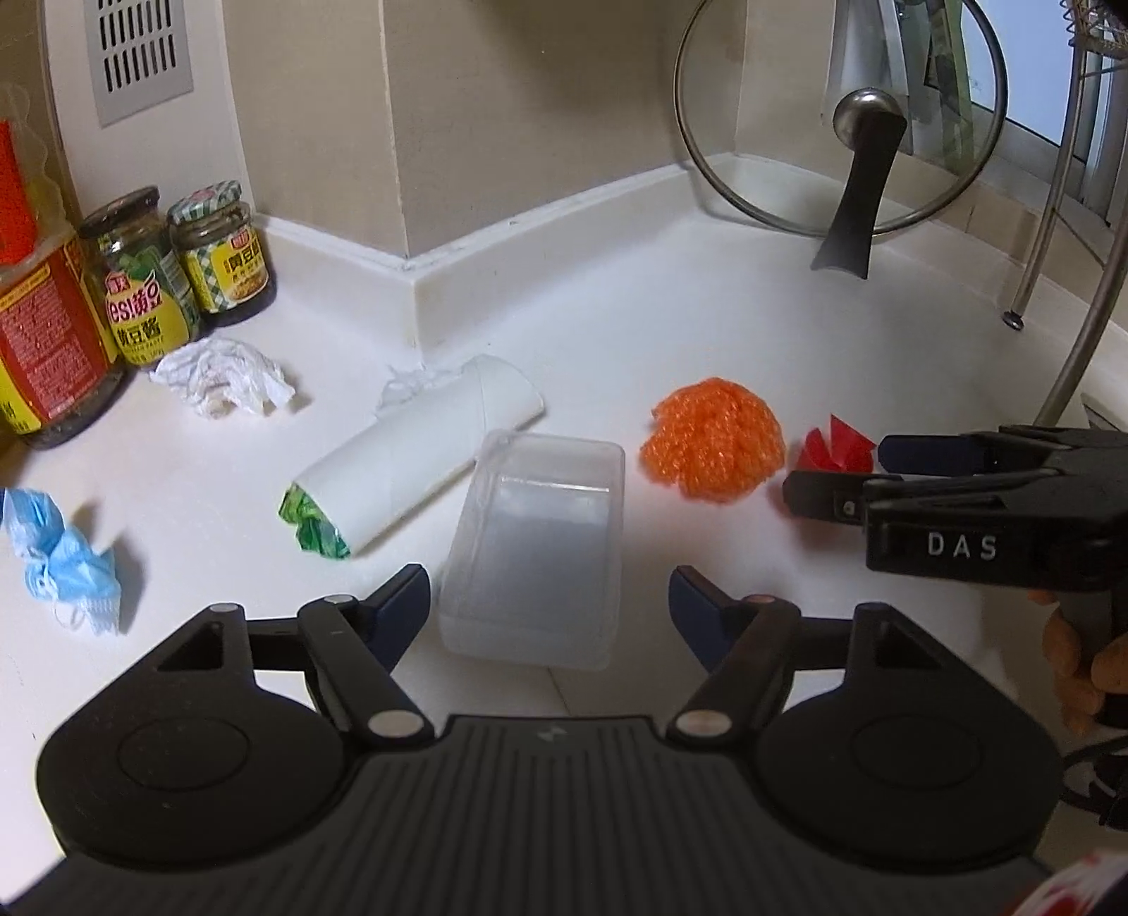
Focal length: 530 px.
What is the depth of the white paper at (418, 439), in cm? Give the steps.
Actual size ~ 3.8 cm
Endpoints: (395, 408), (449, 480)
Size in the image = sqrt((449 - 395)**2 + (480 - 408)**2) = 90 px
Distance = focal length * actual size / size in the image = 530 * 3.8 / 90 = 22.4 cm
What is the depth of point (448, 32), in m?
0.199
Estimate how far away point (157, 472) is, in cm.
23.1
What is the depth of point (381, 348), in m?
0.302
